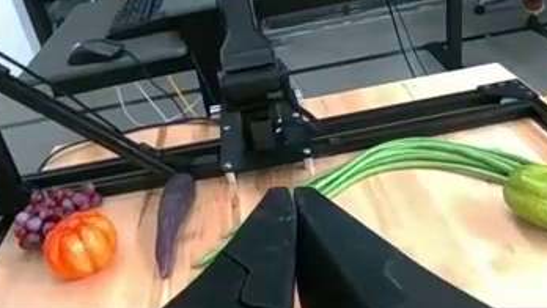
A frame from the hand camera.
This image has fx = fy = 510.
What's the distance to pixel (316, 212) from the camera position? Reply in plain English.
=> 9.1 centimetres from the camera.
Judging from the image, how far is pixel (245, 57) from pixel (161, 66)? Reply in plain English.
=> Around 43.6 centimetres.
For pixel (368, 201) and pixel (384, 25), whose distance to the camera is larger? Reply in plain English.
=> Probably pixel (384, 25).
